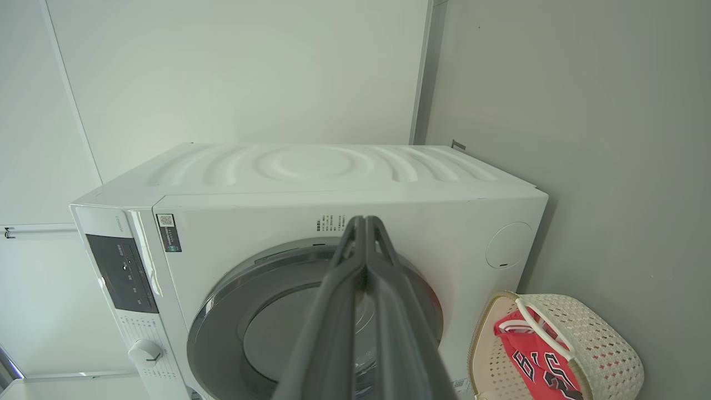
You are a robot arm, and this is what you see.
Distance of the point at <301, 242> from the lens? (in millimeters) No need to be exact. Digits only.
425
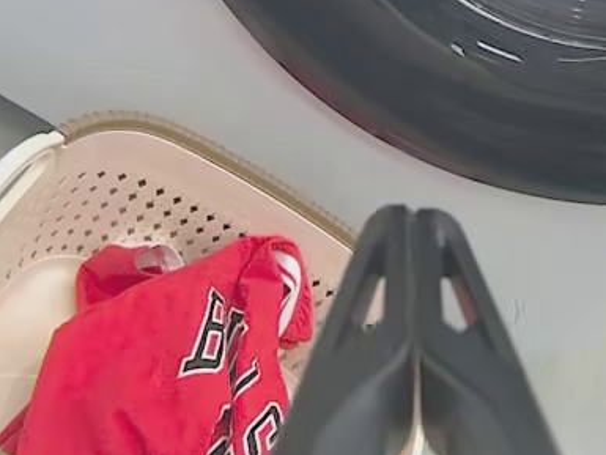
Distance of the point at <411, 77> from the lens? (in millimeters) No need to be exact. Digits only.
399
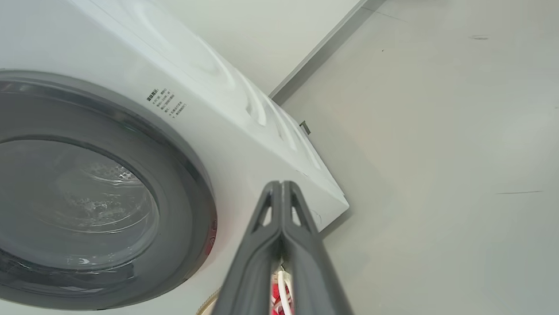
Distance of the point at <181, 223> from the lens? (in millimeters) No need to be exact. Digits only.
453
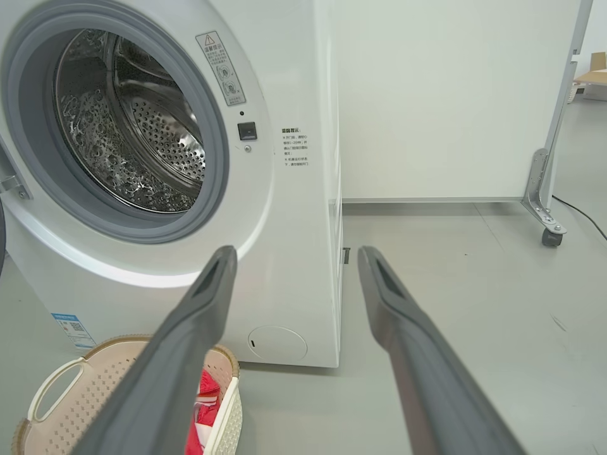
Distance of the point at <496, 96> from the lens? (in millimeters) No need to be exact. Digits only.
819
